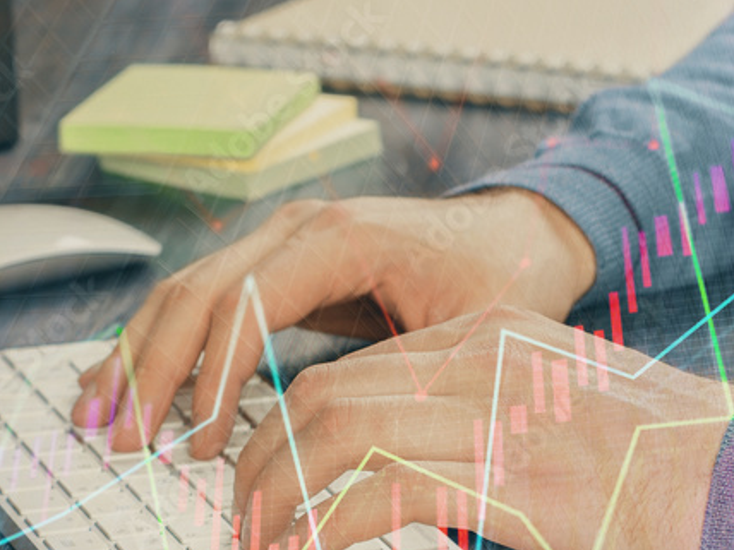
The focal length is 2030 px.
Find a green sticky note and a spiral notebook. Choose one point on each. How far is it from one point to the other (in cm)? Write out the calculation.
Green sticky note: at (187, 110), depth ~ 79.2 cm
Spiral notebook: at (479, 31), depth ~ 87.4 cm
Offset across the image ~ 12.7 cm
Depth offset = 87.4 - 79.2 = 8.2 cm
Distance = sqrt(offset across the image**2 + depth offset**2) = sqrt(12.7**2 + 8.2**2) = 15.1 cm
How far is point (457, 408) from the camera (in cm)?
59.8
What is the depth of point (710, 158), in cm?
75.0
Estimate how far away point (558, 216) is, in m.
0.71
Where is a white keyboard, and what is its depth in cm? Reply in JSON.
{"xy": [182, 537], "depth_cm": 57.5}
